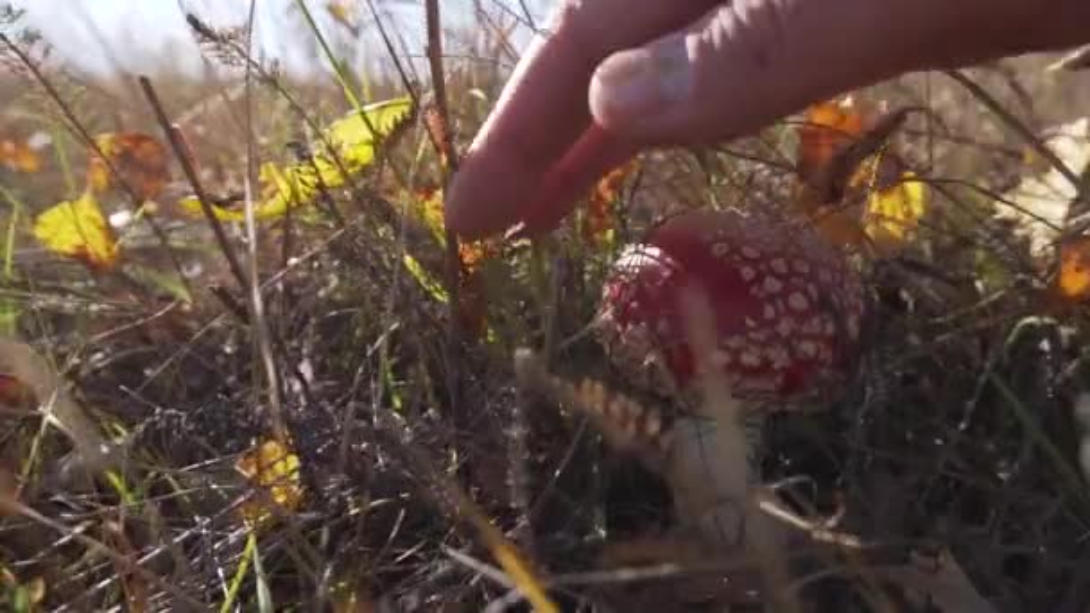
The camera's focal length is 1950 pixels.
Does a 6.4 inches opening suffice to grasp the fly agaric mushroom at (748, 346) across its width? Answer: yes
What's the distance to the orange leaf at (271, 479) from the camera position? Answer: Looks like 21.6 inches.
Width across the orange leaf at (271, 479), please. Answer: Around 0.8 inches, I'd say.
